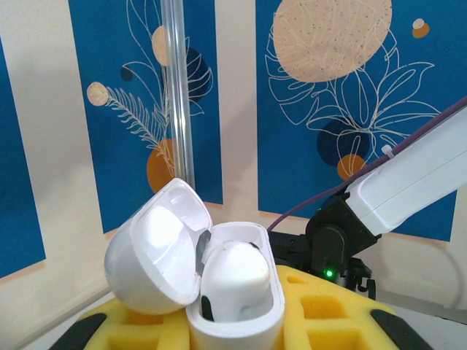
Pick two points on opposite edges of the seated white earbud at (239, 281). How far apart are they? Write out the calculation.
True span ≈ 1.4 cm
Opposite edges: (201, 281), (269, 281)
Span in pixels = 269 - 201 = 68 px
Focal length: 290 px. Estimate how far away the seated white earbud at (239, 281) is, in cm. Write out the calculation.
Depth = focal length · true span / span in pixels = 290 · 1.4 / 68 = 6.0 cm
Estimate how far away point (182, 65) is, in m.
0.784
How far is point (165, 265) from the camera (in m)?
0.058
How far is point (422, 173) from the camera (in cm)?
25.8
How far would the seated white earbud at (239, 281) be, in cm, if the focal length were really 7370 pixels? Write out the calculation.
Depth = focal length · true span / span in pixels = 7370 · 1.4 / 68 = 151.7 cm
